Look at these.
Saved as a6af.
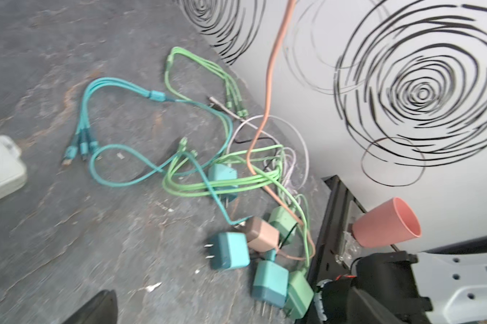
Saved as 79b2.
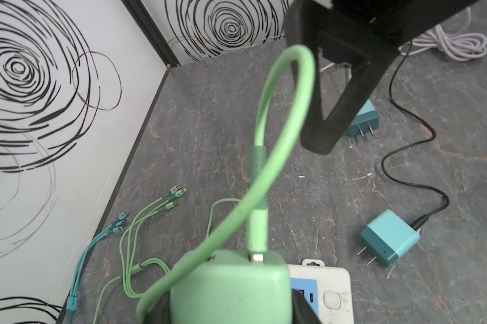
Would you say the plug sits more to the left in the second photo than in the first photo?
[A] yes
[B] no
B
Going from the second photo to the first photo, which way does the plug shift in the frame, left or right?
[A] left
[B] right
A
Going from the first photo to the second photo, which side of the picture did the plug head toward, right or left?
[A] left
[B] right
B
